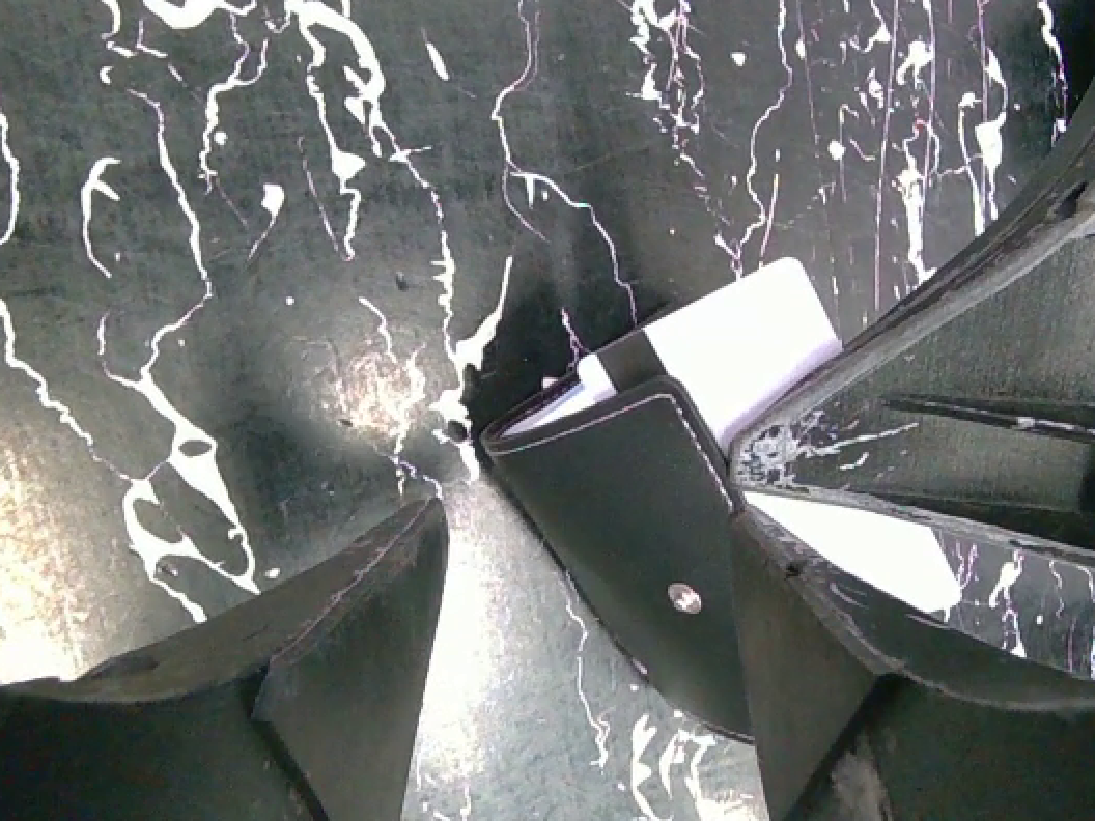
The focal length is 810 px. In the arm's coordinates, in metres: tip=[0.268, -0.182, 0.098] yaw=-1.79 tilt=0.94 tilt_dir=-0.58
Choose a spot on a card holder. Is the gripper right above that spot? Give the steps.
Card holder: at (621, 484)
Where the gripper would land: (448, 477)
Gap right in the picture ≈ 0.025 m
Gap up in the picture ≈ 0.003 m
Picture right, in the arm's axes = (cos(yaw), sin(yaw)) = (cos(-1.79), sin(-1.79)) = (-0.217, -0.976)
Picture up, in the arm's axes = (-sin(yaw), cos(yaw)) = (0.976, -0.217)
Move = gap right × picture right + gap up × picture up = 0.025 × (-0.217, -0.976) + 0.003 × (0.976, -0.217) = (-0.002, -0.025) m
New position = tip + move = (0.268, -0.182) + (-0.002, -0.025) = (0.266, -0.207) m
Length of the move = √((-0.002)² + (-0.025)²) = 0.025 m
Lined up (within 0.02 m)? 0.025 ≥ 0.02, so no
